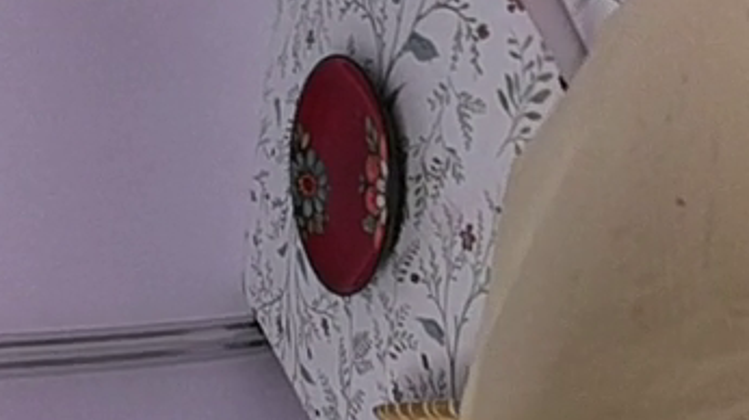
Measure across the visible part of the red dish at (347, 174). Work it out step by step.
Actual size ≈ 15.4 cm
Opposite edges: (345, 57), (345, 293)
Size in the image = 293 - 57 = 236 px
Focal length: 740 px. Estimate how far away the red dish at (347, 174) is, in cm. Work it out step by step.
Distance = focal length * actual size / size in the image = 740 * 15.4 / 236 = 48.3 cm
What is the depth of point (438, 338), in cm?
41.2
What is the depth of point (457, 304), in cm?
39.6
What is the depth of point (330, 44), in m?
0.536
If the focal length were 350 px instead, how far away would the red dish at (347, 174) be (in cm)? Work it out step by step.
Distance = focal length * actual size / size in the image = 350 * 15.4 / 236 = 22.8 cm
